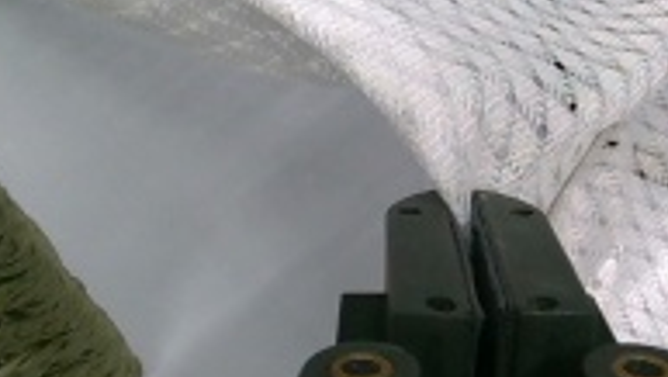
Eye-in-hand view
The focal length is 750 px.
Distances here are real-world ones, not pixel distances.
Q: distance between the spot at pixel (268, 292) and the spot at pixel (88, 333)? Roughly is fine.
Approximately 5 cm.
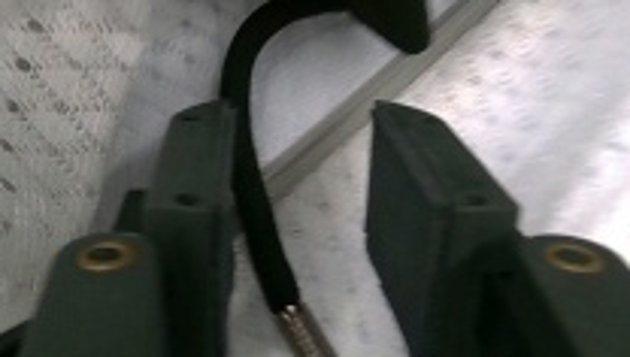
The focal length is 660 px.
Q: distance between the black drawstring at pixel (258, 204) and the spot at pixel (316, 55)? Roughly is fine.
Approximately 4 cm.
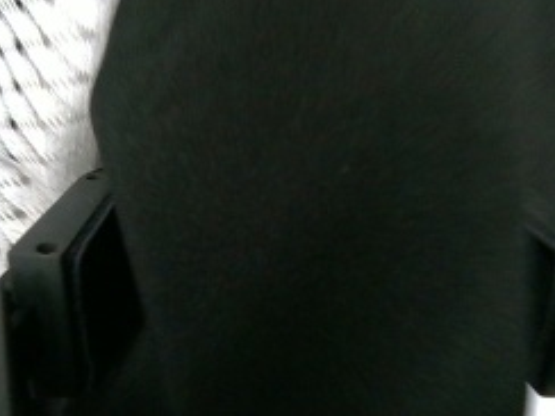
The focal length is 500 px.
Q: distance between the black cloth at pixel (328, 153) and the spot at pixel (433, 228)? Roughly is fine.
Approximately 2 cm.
